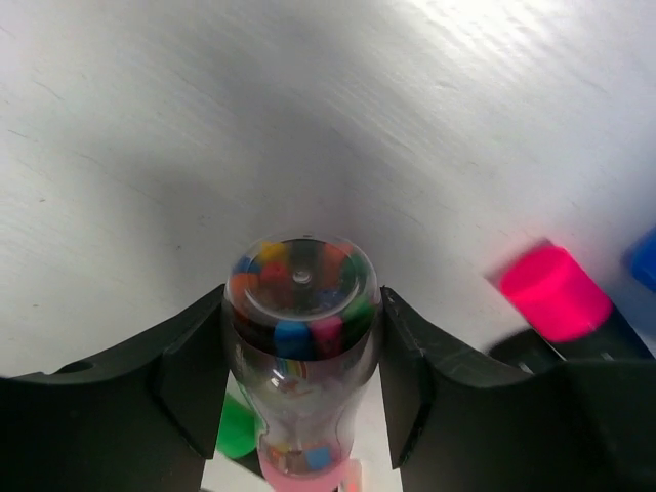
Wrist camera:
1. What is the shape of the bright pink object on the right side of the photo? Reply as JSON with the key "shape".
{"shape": "cylinder"}
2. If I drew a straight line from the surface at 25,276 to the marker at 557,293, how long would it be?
Roughly 203 mm.
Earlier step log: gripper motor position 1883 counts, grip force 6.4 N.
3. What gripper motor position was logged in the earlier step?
The gripper motor position was logged as 1883 counts.
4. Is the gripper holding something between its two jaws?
Yes, it is.
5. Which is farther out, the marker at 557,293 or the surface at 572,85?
The marker at 557,293.
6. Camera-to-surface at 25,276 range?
Roughly 162 mm.
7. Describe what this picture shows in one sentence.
A black two-jaw gripper holds a clear, rounded object with colourful reflections above a pale, scuffed surface, with bright pink, green and blue items lying nearby.
